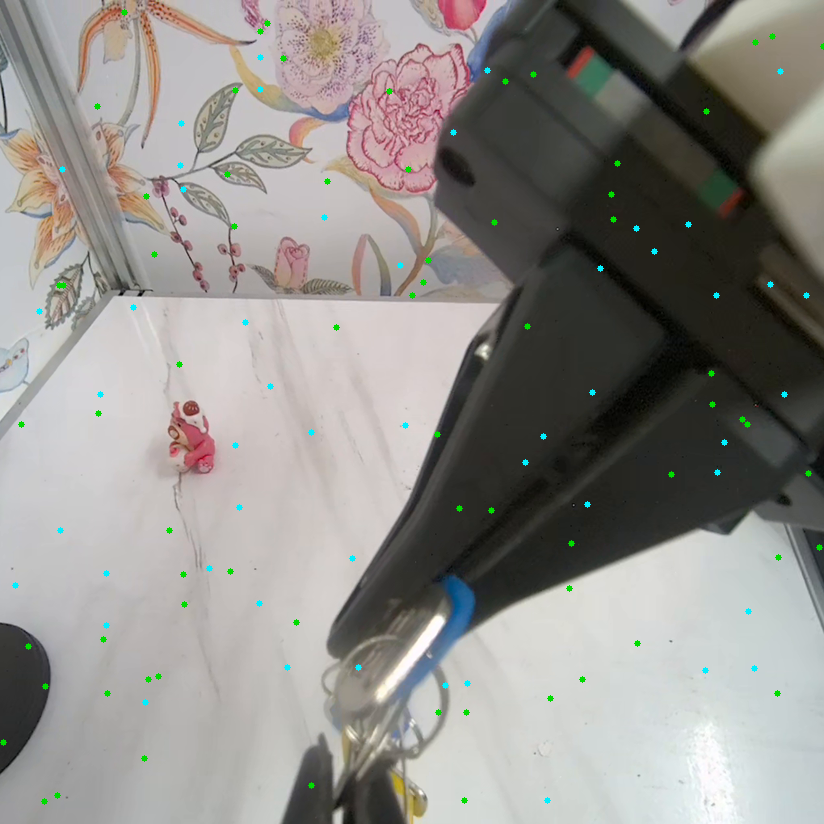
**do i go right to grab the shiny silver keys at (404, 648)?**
Yes

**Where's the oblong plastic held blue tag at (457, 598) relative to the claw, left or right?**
right

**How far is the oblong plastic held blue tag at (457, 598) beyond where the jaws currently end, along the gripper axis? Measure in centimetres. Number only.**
0.9

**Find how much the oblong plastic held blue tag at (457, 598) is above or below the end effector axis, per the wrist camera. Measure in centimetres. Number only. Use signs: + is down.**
-3.0

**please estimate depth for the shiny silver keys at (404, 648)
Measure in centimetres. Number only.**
8.7

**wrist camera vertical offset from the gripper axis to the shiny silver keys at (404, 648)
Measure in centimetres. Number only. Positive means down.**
-2.5

